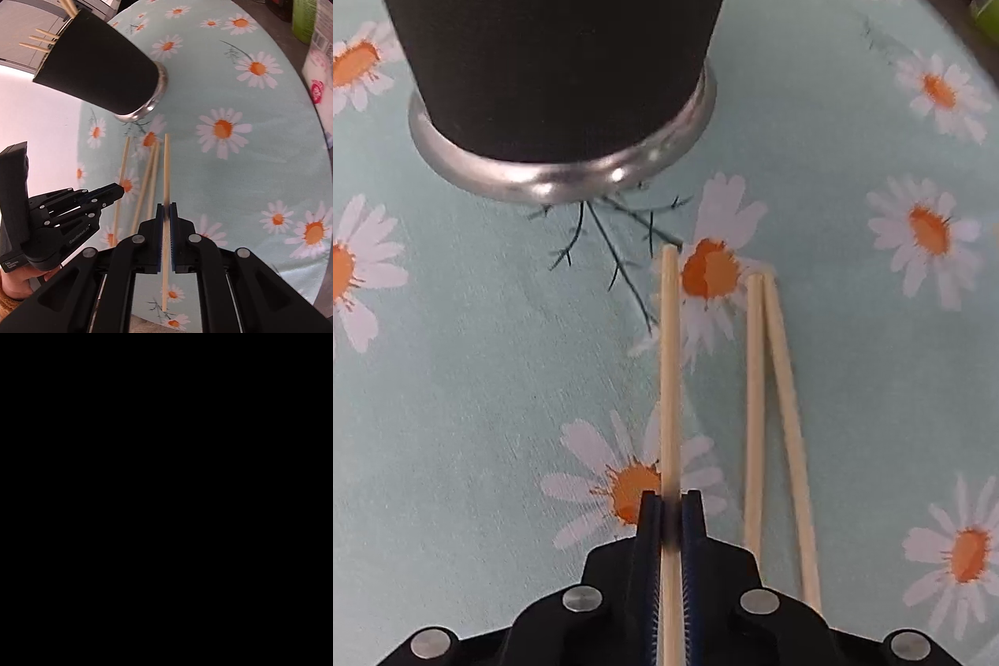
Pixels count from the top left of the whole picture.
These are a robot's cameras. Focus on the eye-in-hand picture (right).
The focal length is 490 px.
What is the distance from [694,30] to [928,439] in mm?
158

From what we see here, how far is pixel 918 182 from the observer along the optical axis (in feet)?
0.61

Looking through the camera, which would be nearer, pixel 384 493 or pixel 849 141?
pixel 384 493

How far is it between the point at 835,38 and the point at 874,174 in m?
0.09

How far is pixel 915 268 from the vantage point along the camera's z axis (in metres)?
0.17

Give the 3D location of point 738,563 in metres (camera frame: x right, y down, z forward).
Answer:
(0.014, 0.045, 0.087)

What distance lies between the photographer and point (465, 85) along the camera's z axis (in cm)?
11.3

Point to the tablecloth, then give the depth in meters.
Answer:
(451, 346), 0.143 meters

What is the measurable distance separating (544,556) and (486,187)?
0.398ft

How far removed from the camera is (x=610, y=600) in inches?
3.01

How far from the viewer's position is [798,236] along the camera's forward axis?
0.554ft

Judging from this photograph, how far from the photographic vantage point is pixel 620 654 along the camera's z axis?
66 mm

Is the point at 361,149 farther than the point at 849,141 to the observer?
No

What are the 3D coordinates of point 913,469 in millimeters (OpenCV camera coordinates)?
(90, 47, 155)

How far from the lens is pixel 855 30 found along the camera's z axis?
0.678 feet

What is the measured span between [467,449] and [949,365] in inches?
6.90

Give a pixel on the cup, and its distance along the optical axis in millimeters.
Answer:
(553, 8), 89 millimeters

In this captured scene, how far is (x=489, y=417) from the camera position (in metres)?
0.14
